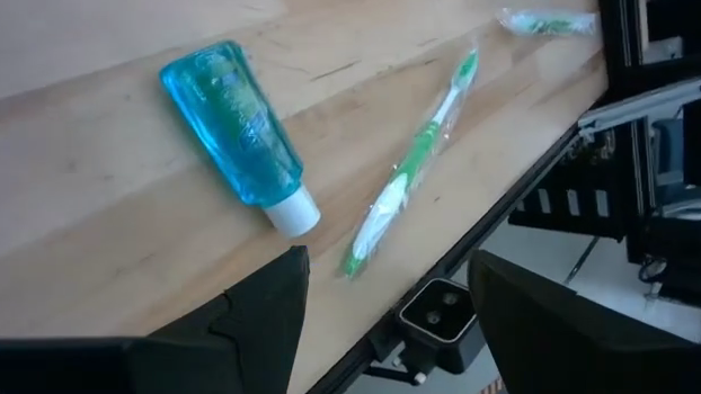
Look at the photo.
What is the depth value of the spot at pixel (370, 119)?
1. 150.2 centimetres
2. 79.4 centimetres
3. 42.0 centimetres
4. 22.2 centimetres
4
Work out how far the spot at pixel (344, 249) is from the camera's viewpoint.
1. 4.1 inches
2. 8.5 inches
2
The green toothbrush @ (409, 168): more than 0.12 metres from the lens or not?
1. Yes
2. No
1
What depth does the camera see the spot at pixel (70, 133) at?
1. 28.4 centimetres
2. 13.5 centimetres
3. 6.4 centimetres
2
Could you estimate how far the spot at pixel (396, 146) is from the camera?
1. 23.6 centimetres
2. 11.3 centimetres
1
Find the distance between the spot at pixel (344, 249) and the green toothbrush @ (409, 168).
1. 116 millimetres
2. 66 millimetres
2
